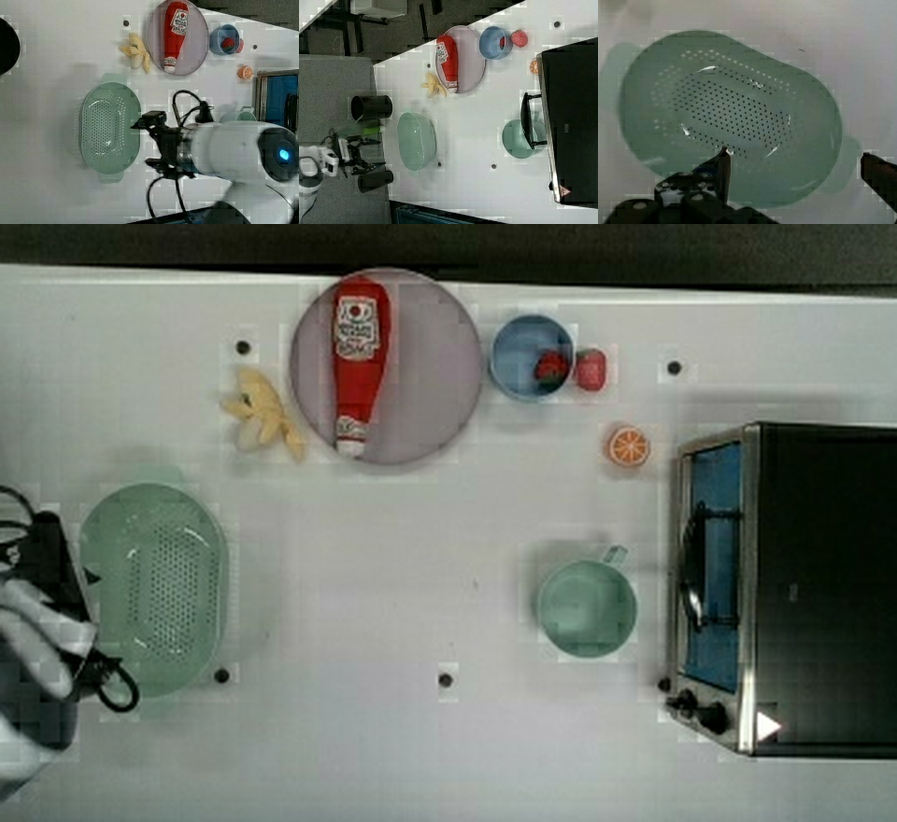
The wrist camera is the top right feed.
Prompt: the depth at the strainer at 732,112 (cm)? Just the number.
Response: 25.1

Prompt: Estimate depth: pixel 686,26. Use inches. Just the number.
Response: 9.7

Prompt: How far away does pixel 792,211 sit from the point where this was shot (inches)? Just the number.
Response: 10.7

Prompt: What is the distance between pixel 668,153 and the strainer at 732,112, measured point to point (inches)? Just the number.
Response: 2.6

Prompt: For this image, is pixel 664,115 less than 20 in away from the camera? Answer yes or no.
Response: yes

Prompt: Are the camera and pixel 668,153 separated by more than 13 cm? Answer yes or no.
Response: yes

